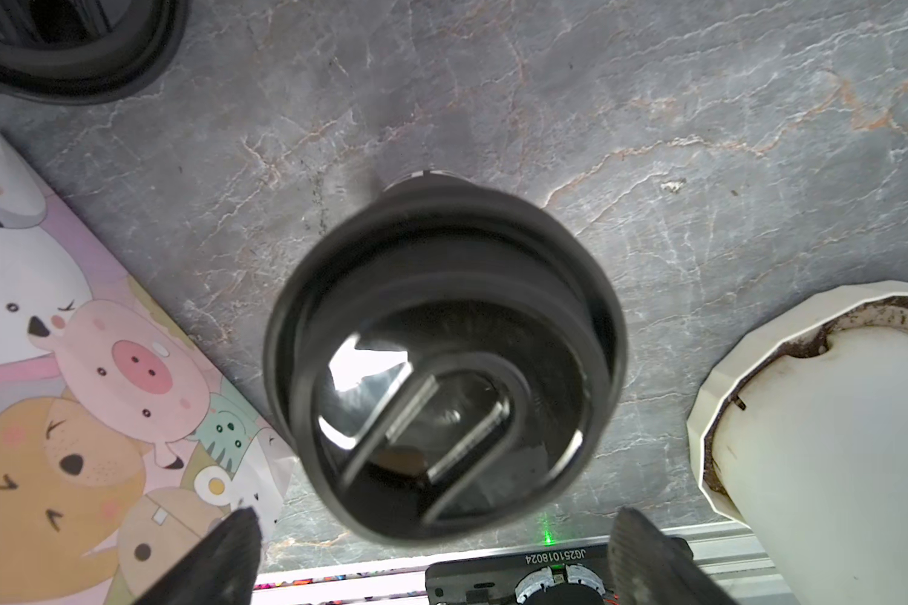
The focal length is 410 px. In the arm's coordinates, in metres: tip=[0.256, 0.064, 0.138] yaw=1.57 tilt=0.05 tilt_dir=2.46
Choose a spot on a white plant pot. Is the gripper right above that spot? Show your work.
White plant pot: pixel (857, 460)
Where the gripper would land: (425, 297)
Offset right in the image ≈ 0.189 m
Offset up in the image ≈ -0.047 m
Image right, in the arm's axes = (cos(yaw), sin(yaw)) = (cos(1.57), sin(1.57)) = (0.001, 1.000)
Image up, in the arm's axes = (-sin(yaw), cos(yaw)) = (-1.000, 0.001)
Move = offset right * image right + offset up * image up = 0.189 * (0.001, 1.000) + (-0.047) * (-1.000, 0.001) = (0.047, 0.189) m
Goal = tip + move = (0.256, 0.064) + (0.047, 0.189) = (0.303, 0.253) m
Distance to move = sqrt(0.047^2 + 0.189^2) = 0.195 m
Lined up (within 0.02 m)? 0.195 >= 0.02, so no
